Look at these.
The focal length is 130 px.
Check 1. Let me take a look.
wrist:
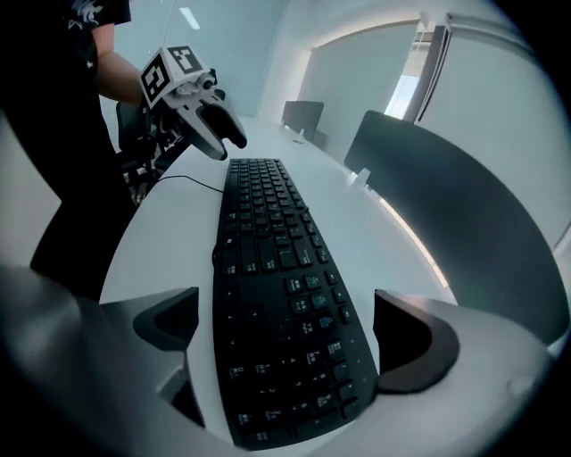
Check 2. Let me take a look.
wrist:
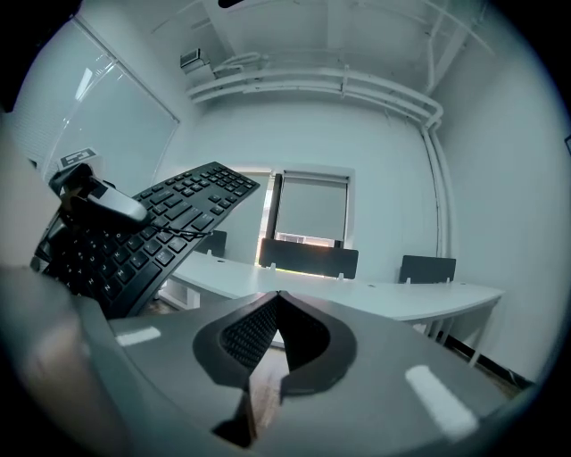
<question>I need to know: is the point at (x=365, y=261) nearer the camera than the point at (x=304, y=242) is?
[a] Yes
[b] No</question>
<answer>a</answer>
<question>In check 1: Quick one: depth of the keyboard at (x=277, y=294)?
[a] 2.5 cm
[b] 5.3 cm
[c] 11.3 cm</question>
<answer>c</answer>
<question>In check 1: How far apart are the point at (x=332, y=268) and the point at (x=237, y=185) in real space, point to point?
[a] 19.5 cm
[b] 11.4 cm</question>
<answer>a</answer>
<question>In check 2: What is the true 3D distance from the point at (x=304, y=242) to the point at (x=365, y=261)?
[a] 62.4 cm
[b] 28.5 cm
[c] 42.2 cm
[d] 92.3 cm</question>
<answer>a</answer>
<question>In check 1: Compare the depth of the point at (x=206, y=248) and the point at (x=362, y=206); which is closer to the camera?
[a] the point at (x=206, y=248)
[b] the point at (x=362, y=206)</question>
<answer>a</answer>
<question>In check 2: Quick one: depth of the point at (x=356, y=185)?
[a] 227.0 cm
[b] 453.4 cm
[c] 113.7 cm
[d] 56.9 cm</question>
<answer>c</answer>
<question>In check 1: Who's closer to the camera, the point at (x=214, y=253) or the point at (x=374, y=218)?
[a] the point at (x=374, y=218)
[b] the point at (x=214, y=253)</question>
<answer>b</answer>
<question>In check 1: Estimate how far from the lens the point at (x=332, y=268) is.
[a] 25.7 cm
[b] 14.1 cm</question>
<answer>b</answer>
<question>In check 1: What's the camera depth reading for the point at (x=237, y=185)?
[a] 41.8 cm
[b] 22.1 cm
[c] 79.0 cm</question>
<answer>b</answer>
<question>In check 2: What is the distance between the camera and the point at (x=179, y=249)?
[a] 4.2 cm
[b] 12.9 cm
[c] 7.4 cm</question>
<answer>b</answer>
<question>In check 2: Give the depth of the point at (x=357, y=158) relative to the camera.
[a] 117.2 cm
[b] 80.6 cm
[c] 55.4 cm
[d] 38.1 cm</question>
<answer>a</answer>
